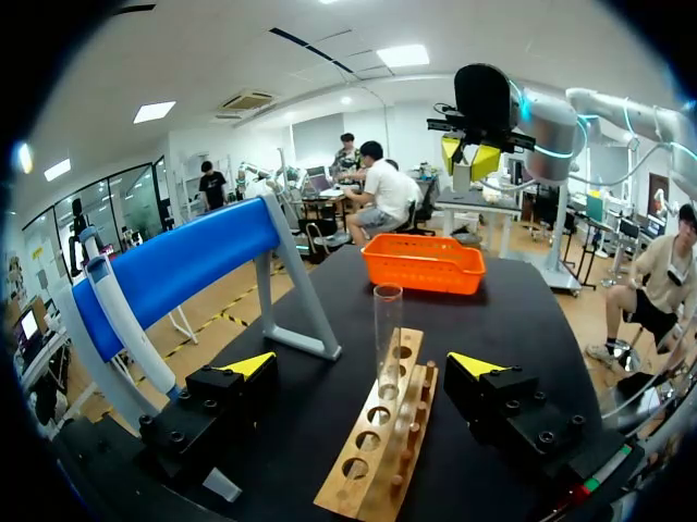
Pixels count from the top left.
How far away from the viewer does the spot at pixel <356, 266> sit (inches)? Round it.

27 inches

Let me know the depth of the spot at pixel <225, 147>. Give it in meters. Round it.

3.96 meters

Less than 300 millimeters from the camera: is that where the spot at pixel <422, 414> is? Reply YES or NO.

YES

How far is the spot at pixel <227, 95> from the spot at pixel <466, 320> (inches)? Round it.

160 inches

